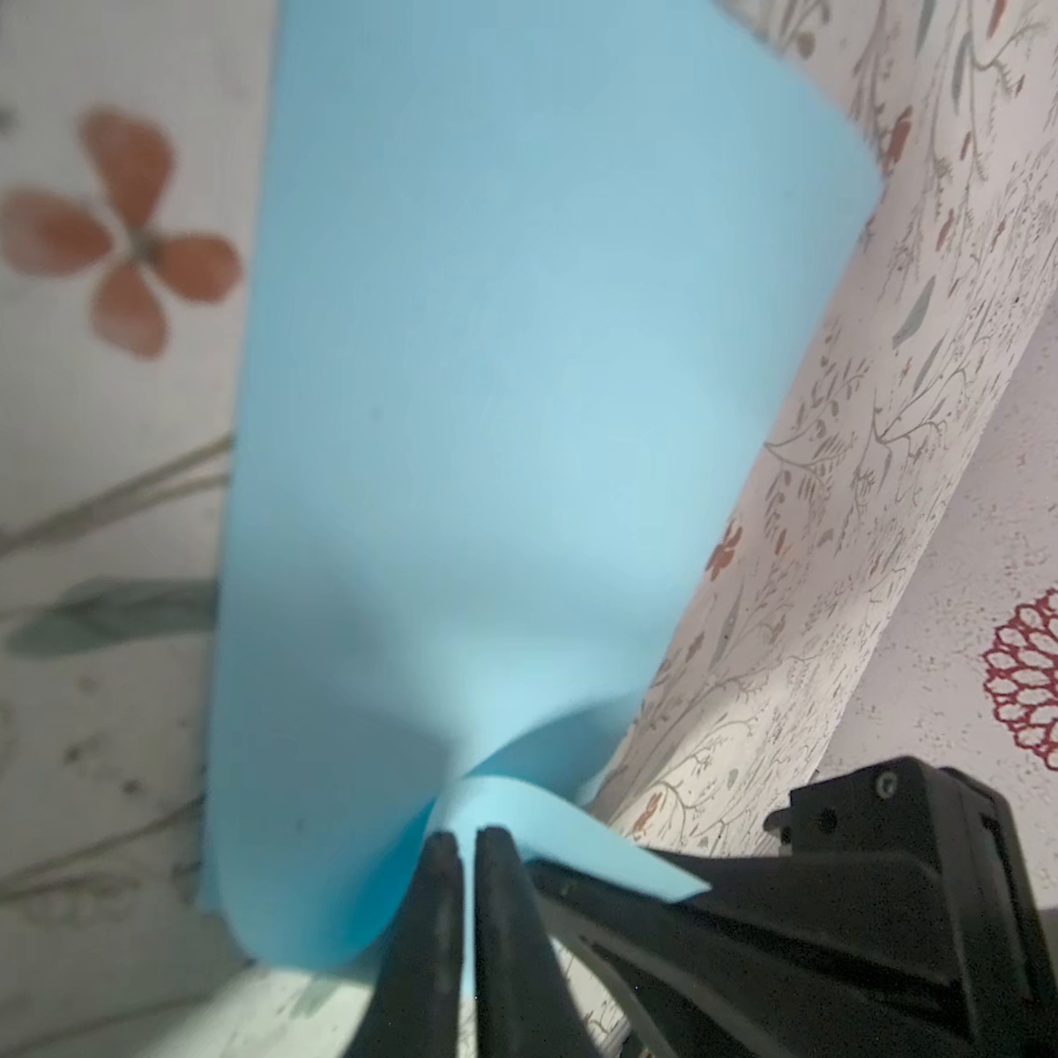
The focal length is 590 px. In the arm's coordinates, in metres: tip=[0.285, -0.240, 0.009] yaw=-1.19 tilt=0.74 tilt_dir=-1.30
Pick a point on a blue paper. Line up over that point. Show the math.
Blue paper: pixel (568, 204)
Spot straight below the gripper: (435, 827)
Gap right in the image ≈ 0.022 m
Gap up in the image ≈ 0.087 m
Image right, in the arm's axes = (cos(yaw), sin(yaw)) = (cos(-1.19), sin(-1.19)) = (0.372, -0.928)
Image up, in the arm's axes = (-sin(yaw), cos(yaw)) = (0.928, 0.372)
Move = gap right * image right + gap up * image up = 0.022 * (0.372, -0.928) + 0.087 * (0.928, 0.372) = (0.089, 0.012) m
Target = tip + move = (0.285, -0.240) + (0.089, 0.012) = (0.374, -0.228) m
Distance to move = sqrt(0.089^2 + 0.012^2) = 0.090 m
Lined up before moving (within 0.02 m)? 0.090 >= 0.02, so no
